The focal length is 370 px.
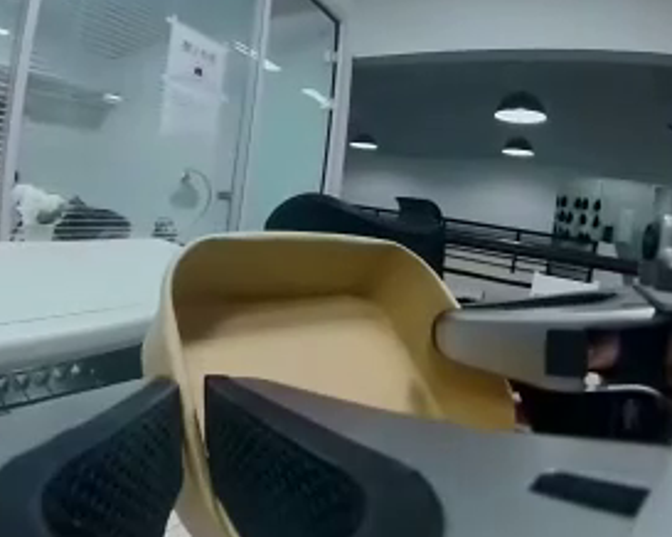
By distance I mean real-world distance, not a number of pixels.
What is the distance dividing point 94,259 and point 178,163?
1.020 m

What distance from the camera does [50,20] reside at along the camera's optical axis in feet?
2.148

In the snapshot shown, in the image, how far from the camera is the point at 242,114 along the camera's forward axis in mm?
1526

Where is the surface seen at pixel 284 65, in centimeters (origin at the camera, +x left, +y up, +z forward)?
(21.4, 105.9, 178.2)

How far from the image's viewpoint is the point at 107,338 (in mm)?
218

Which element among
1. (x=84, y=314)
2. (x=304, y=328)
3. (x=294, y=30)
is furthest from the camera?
(x=294, y=30)

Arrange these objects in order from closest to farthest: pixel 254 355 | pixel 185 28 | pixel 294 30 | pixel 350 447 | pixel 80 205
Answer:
pixel 350 447, pixel 254 355, pixel 80 205, pixel 185 28, pixel 294 30

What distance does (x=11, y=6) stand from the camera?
542mm

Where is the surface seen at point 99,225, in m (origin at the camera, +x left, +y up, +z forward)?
(0.742, 0.116, 1.019)

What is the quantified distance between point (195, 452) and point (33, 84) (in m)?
1.081

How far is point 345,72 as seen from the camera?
2355mm

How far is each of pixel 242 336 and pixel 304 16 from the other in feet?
7.366

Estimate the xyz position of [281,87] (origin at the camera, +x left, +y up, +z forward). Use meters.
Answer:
(0.236, 0.939, 1.804)

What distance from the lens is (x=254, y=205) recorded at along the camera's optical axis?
1.794 m

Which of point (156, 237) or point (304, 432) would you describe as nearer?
point (304, 432)

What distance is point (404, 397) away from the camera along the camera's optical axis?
0.195 metres

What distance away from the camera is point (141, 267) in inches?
14.72

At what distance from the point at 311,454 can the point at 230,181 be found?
160.0 centimetres

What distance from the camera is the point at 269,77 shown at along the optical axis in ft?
5.524

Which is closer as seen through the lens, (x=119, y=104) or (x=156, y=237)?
(x=119, y=104)

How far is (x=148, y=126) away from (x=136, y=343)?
1103 mm

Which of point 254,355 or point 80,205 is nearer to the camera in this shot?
point 254,355

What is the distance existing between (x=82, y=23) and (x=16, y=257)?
3.035 feet
